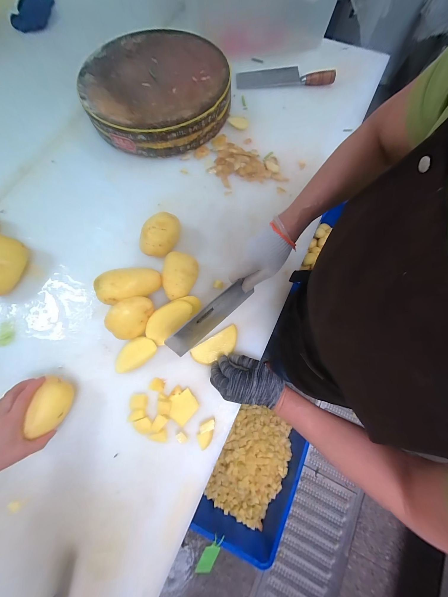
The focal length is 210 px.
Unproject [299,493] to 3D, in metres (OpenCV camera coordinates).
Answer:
(0.407, 1.047, 1.140)

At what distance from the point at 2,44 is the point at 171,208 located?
104.3 centimetres

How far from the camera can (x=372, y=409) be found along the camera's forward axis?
0.198 m

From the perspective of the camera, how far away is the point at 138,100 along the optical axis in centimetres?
61.4

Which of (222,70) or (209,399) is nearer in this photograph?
(209,399)

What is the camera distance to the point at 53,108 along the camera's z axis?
1046 mm

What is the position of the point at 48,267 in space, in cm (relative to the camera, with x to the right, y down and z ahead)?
(-43.7, -7.8, 52.8)

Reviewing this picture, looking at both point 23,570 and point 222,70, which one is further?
point 222,70

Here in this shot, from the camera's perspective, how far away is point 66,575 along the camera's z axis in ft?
1.122

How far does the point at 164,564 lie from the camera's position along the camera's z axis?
359 mm

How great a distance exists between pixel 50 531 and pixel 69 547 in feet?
0.144

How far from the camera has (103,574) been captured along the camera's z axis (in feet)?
1.143

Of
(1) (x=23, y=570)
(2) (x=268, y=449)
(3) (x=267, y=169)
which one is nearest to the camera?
(1) (x=23, y=570)

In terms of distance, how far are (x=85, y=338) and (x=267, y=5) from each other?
126.0 cm

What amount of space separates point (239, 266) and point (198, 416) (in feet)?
1.135

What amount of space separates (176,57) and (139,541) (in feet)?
3.926

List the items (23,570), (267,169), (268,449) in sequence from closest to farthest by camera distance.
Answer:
(23,570)
(267,169)
(268,449)

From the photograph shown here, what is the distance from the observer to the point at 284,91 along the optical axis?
0.710 metres

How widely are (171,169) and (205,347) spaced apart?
20.96 inches

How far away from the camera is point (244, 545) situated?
2.957 feet

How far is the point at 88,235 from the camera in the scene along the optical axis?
0.569 meters

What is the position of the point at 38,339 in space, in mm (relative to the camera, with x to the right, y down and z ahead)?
(-415, 92, 474)

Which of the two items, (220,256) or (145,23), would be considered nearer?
(220,256)
